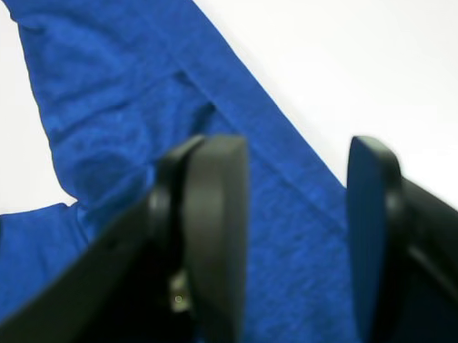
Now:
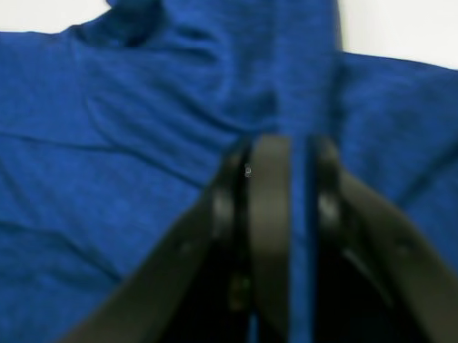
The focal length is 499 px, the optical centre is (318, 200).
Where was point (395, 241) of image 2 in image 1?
on the gripper
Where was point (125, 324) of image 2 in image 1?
on the gripper
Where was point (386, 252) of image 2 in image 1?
on the gripper
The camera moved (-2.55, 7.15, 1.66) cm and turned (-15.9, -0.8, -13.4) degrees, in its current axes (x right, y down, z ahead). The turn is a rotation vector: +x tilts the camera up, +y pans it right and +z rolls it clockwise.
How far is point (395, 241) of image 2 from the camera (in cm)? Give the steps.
Same point in image 1: it moves with the camera, so can't triangulate
Estimated depth ~ 8.6 cm
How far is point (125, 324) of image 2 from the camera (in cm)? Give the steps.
Same point in image 1: it moves with the camera, so can't triangulate
Estimated depth ~ 6.8 cm
